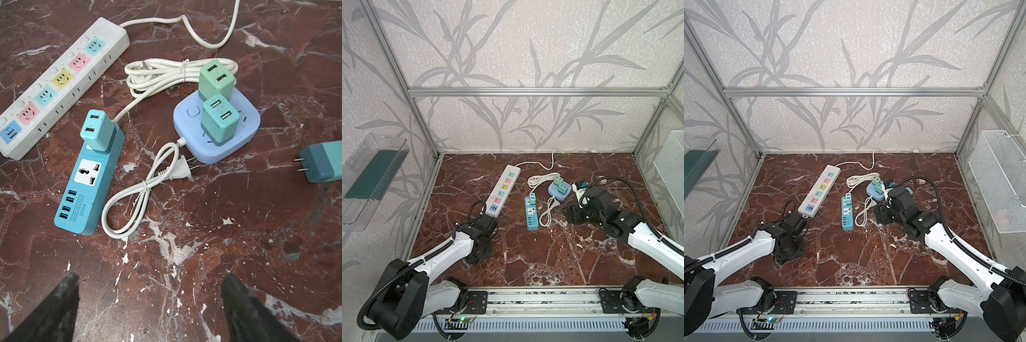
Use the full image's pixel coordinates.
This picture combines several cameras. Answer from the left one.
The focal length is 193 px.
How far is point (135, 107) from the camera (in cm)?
33.9
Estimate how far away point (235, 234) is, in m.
0.244
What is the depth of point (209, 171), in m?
0.277
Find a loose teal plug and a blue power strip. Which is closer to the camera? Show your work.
Loose teal plug: pixel (330, 161), depth: about 22.4 cm
Blue power strip: pixel (92, 177), depth: about 27.7 cm
Depths: 22.4 < 27.7
Closer: loose teal plug
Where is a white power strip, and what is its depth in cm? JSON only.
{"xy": [58, 89], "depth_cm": 34.7}
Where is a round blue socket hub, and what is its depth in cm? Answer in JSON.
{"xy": [245, 130], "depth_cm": 25.4}
